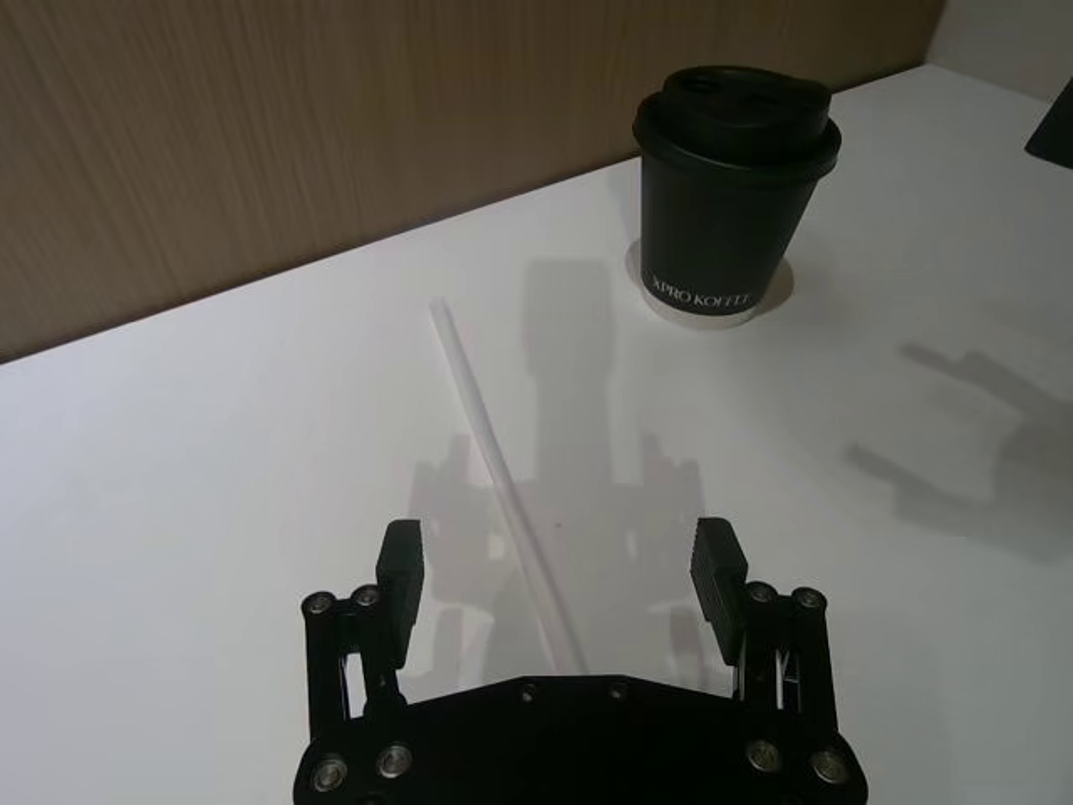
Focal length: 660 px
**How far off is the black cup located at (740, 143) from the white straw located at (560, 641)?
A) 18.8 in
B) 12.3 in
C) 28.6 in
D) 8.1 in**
D

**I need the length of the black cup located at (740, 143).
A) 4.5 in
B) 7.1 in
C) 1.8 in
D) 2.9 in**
A

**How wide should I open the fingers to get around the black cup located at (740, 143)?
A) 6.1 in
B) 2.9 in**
B

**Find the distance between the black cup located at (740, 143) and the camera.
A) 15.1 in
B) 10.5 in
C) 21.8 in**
B

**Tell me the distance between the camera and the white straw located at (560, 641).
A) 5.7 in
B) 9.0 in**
B

